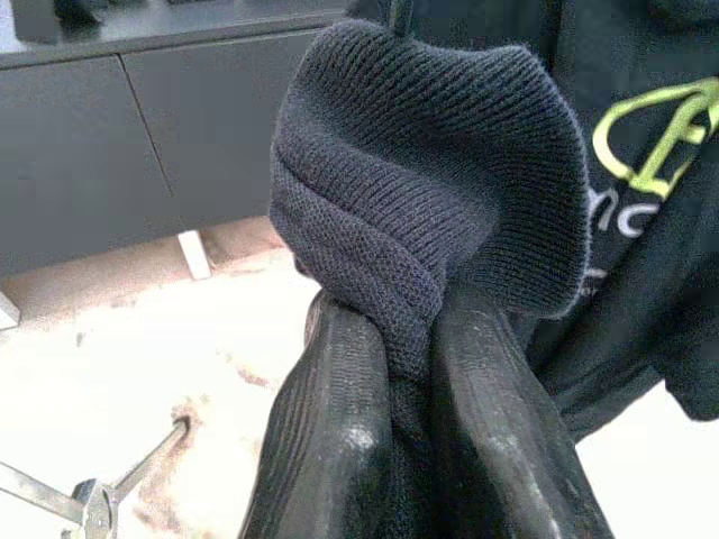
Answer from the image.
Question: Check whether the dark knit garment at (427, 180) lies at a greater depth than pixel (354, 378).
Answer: Yes.

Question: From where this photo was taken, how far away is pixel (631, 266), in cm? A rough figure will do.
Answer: About 28 cm.

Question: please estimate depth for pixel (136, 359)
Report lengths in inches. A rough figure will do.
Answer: About 31 in.

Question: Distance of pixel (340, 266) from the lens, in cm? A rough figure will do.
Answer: About 7 cm.

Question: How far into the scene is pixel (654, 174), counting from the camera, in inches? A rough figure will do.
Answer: About 9 in.

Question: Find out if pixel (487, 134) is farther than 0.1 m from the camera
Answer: No.

